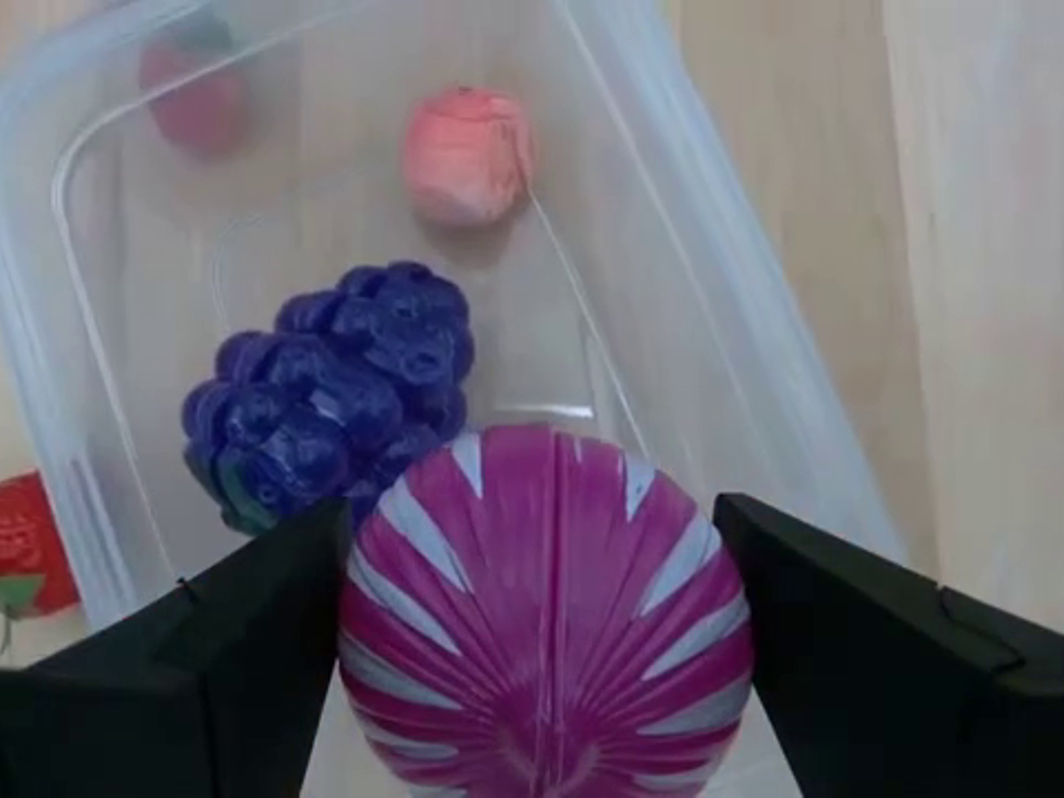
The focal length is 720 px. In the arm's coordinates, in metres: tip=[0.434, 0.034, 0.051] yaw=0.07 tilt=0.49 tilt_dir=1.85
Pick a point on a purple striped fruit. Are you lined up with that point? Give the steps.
Purple striped fruit: at (541, 610)
Going straight down, the gripper lands at: (531, 524)
Error right in the picture: about 0.001 m
Error up in the picture: about -0.008 m
Picture right, in the arm's axes = (cos(yaw), sin(yaw)) = (cos(0.07), sin(0.07)) = (0.998, 0.070)
Picture up, in the arm's axes = (-sin(yaw), cos(yaw)) = (-0.070, 0.998)
Move = error right * picture right + error up * picture up = 0.001 * (0.998, 0.070) + (-0.008) * (-0.070, 0.998) = (0.002, -0.008) m
Goal = tip + move = (0.434, 0.034) + (0.002, -0.008) = (0.436, 0.026) m
Length of the move = sqrt(0.002^2 + (-0.008)^2) = 0.008 m
Lined up (within 0.02 m)? 0.008 < 0.02, so yes
